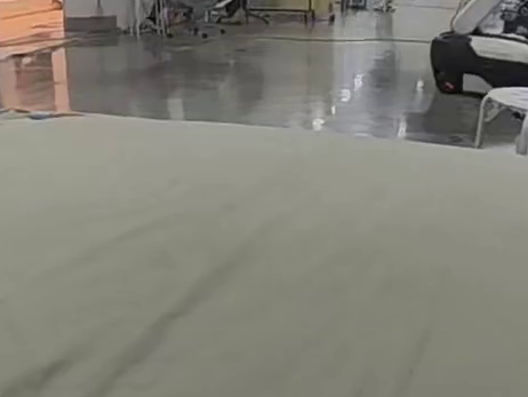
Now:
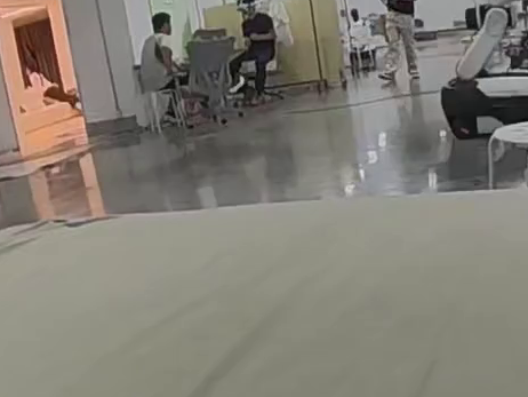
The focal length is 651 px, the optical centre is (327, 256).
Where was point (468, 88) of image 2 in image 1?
[459, 44]
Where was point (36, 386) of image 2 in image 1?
out of view
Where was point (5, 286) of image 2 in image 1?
out of view
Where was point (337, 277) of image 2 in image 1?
[320, 218]
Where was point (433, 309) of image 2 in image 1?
[427, 272]
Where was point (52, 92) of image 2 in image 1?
out of view
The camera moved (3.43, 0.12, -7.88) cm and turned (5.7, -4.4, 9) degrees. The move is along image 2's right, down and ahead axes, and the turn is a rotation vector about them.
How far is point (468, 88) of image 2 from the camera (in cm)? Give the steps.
Same point in image 1: (459, 44)
Lens distortion: too large to triangulate
Estimated depth ≈ 387.2 cm
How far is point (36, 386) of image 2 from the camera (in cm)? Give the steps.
Same point in image 1: out of view, so can't triangulate
Estimated depth ≈ 62.2 cm
